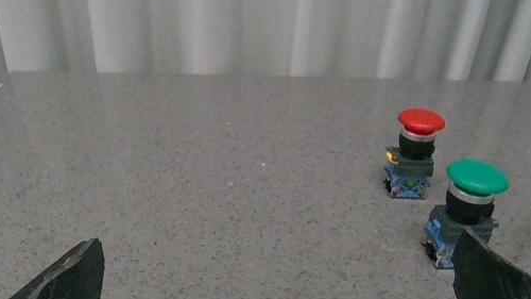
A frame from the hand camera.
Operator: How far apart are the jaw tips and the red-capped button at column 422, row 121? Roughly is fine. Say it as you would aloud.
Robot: two hundred ninety-seven millimetres
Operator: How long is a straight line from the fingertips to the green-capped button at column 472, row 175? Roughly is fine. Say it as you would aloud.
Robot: two hundred thirty-six millimetres
